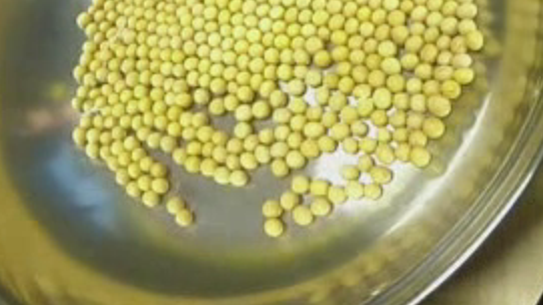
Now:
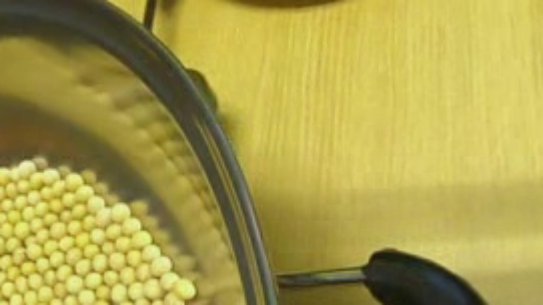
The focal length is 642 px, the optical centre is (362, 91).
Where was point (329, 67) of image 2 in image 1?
out of view
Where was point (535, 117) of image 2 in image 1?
out of view
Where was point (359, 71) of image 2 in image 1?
out of view
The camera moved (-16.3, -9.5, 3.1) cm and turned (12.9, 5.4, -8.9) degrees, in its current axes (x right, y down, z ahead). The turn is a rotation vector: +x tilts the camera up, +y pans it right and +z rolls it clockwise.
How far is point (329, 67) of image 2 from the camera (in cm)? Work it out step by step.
In image 1: out of view, so can't triangulate
Estimated depth: about 34.7 cm
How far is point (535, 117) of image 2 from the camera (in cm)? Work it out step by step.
In image 1: out of view, so can't triangulate
Estimated depth: about 30.7 cm
